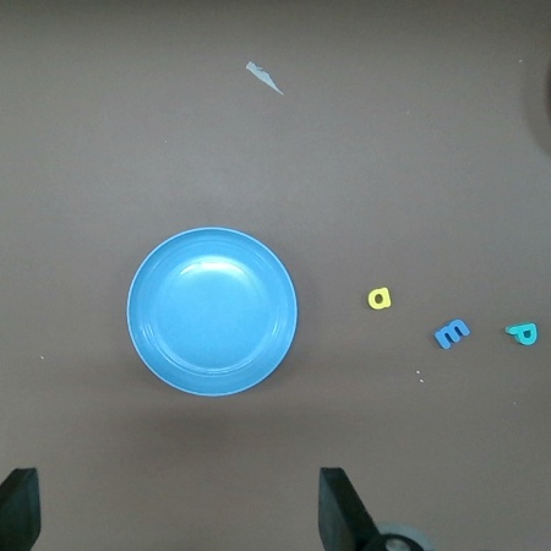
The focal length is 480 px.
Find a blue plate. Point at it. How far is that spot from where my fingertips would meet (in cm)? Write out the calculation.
Where the fingertips would meet: at (180, 478), depth ≈ 16.4 cm
Blue plate: at (213, 314), depth ≈ 57.0 cm
Forward = object depth - fingertip depth = 57.0 - 16.4 = 40.6 cm
Right of the fingertips ≈ 1.4 cm
Down from the fingertips ≈ -4.5 cm
Total distance = √(forward² + right² + down²) = √(40.6² + 1.4² + (-4.5)²) = 40.9 cm
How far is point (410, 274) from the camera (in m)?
0.565
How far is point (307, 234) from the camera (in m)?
0.565
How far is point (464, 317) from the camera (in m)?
0.568
